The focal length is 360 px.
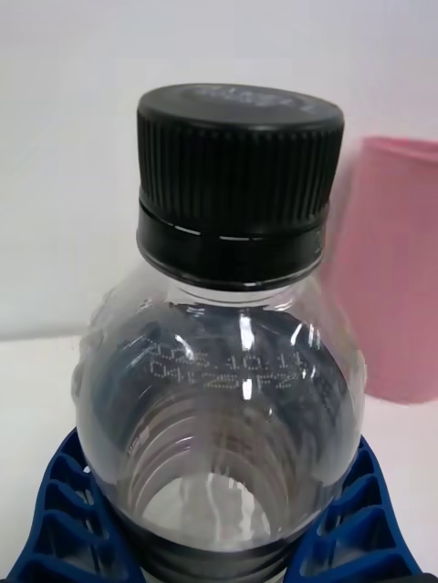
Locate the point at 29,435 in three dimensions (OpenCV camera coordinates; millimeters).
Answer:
(-152, 115, 288)

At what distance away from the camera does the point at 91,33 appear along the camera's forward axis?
0.277 metres

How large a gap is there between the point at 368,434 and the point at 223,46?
1.182 feet

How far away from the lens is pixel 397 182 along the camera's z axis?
0.268 meters

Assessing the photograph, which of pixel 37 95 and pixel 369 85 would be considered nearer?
pixel 37 95

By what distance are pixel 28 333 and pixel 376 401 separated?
37.0cm

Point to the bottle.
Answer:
[219, 363]

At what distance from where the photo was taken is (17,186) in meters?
0.315

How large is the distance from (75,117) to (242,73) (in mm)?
150

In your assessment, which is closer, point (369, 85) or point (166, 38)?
point (166, 38)

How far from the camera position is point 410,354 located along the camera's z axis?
320 millimetres

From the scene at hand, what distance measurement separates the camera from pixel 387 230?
0.942ft

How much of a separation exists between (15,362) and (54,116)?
236 millimetres

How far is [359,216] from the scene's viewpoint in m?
0.311

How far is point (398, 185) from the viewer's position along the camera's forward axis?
269 mm

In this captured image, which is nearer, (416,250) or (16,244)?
(416,250)

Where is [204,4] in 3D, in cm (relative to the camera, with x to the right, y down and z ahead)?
(-1.0, -23.3, 28.5)

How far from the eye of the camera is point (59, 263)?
359 mm
